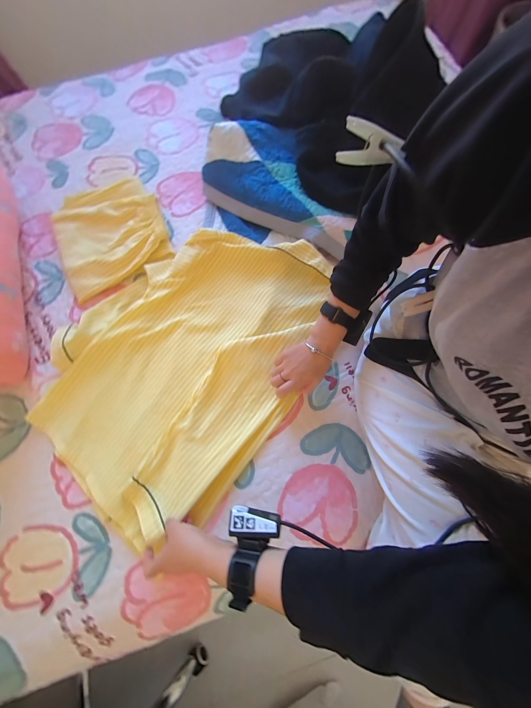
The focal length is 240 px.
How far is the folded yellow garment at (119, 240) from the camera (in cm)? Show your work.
Endpoints: (61, 260), (165, 221)
Real size ≈ 27.6 cm
Size in pixels = √((165 - 61)² + (260 - 221)²) = 111 px
Depth = focal length · real size / size in pixels = 240 · 27.6 / 111 = 59.7 cm
